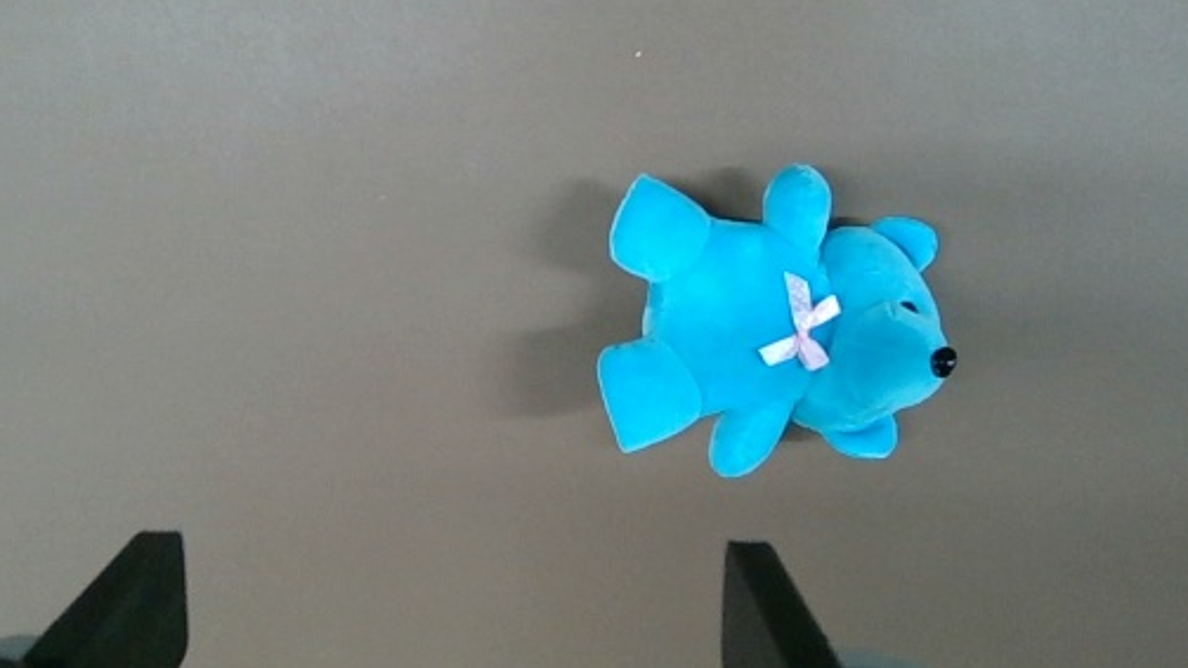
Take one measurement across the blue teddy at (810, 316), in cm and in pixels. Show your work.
True size ≈ 16.3 cm
Endpoints: (642, 330), (936, 307)
Size in pixels = sqrt((936 - 642)^2 + (330 - 307)^2) = 295 px
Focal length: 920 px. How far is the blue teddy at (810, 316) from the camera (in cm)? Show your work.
Depth = focal length * true size / size in pixels = 920 * 16.3 / 295 = 50.8 cm
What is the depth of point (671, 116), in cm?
52.6
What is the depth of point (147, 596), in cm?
13.0
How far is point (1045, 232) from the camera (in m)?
0.53
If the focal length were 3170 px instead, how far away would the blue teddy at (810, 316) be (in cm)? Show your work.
Depth = focal length * true size / size in pixels = 3170 * 16.3 / 295 = 175.2 cm
